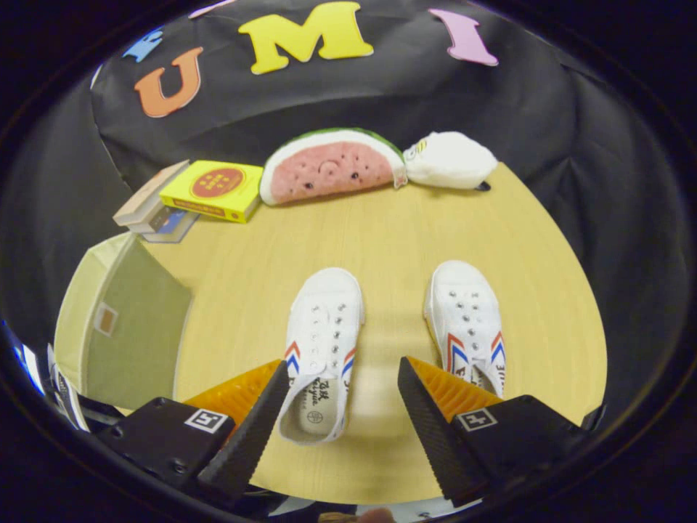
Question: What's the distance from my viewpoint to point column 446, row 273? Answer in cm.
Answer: Approx. 26.2 centimeters.

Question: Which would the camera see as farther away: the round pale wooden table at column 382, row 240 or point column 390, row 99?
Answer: Point column 390, row 99.

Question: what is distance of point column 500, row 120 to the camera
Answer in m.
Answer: Approx. 0.462 meters.

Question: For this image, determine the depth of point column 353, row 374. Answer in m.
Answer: Approx. 0.234 meters.

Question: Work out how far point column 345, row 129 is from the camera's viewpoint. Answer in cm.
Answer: Approx. 39.3 centimeters.

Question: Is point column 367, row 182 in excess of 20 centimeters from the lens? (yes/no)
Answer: Yes.

